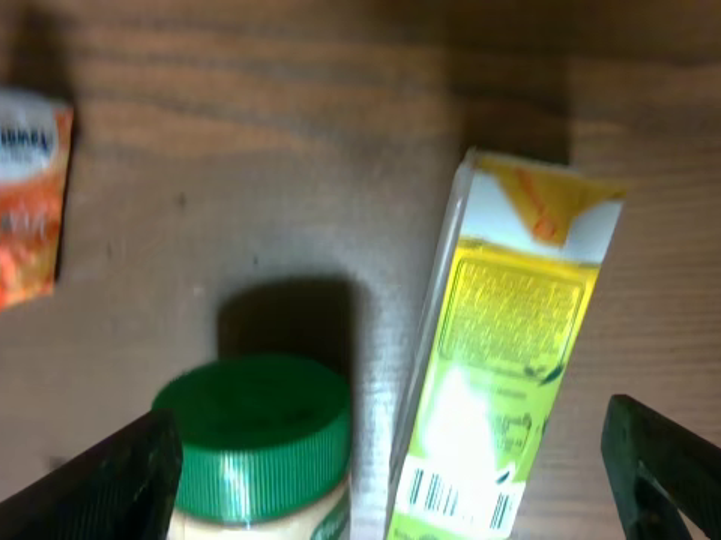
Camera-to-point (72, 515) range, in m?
The distance between the camera and point (72, 515) comes out to 0.066 meters.
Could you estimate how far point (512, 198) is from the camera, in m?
From the lens, point (512, 198) is about 0.122 meters away.
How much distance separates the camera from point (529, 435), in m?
The depth of point (529, 435) is 0.135 meters.
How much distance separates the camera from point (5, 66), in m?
Seen from the camera, point (5, 66) lies at a depth of 0.183 meters.
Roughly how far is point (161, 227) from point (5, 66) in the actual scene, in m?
A straight line from point (161, 227) to point (5, 66) would be 0.080 meters long.
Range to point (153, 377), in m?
The distance from the camera to point (153, 377) is 0.210 meters.
